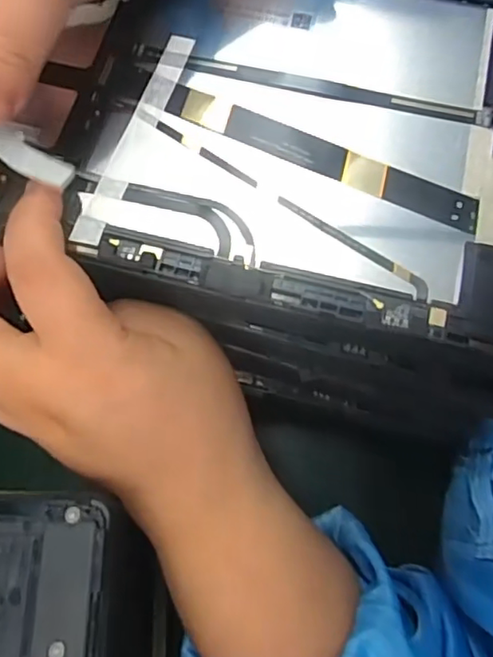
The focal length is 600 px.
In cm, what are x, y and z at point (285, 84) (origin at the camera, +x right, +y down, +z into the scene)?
(1.5, -9.2, 21.4)

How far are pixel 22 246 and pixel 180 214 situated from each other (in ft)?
0.170

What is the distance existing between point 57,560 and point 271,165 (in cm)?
14.3

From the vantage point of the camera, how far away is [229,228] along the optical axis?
0.198 m

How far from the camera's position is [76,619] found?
0.604 ft

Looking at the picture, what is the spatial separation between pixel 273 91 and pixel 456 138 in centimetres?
6.9

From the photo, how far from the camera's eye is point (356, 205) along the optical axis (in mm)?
200

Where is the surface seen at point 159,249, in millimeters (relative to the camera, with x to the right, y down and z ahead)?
(-29, -27, 195)

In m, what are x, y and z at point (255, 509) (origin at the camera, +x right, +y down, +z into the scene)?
(0.003, 0.061, 0.215)

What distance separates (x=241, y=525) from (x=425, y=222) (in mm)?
119

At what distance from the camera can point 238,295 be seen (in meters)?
0.189

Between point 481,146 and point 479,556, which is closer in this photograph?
point 481,146

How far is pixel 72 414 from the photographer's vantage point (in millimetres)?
189

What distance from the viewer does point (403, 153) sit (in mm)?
206

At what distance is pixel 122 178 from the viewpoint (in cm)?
20.5

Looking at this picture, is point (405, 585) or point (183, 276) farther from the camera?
point (405, 585)

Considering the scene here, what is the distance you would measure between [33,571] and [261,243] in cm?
12.1

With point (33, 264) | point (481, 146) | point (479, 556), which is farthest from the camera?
point (479, 556)

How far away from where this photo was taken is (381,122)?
0.210m

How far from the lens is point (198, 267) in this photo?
19.2cm

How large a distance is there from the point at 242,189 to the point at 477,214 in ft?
0.262

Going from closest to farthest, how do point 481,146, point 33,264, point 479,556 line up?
point 33,264
point 481,146
point 479,556

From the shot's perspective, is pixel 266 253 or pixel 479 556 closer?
pixel 266 253
